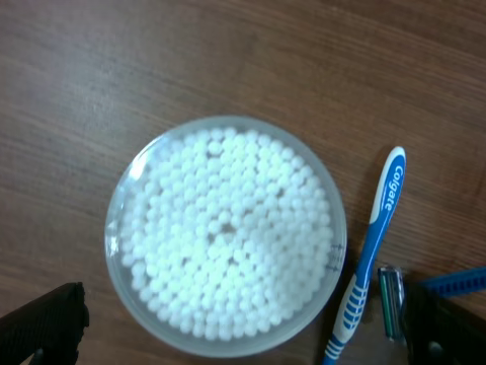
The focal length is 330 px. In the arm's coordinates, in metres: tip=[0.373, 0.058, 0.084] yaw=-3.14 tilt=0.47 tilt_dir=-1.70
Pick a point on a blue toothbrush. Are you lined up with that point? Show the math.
Blue toothbrush: pixel (390, 186)
Spot straight below the gripper: (240, 282)
Gap right in the picture ≈ 0.088 m
Gap up in the picture ≈ 0.035 m
Picture right, in the arm's axes = (cos(yaw), sin(yaw)) = (cos(-3.14), sin(-3.14)) = (-1.000, -0.002)
Picture up, in the arm's axes = (-sin(yaw), cos(yaw)) = (0.002, -1.000)
Move = gap right · picture right + gap up · picture up = 0.088 · (-1.000, -0.002) + 0.035 · (0.002, -1.000) = (-0.088, -0.035) m
New position = tip + move = (0.373, 0.058) + (-0.088, -0.035) = (0.285, 0.023) m
Distance to move = √((-0.088)² + (-0.035)²) = 0.095 m
Lined up (within 0.02 m)? 0.095 ≥ 0.02, so no
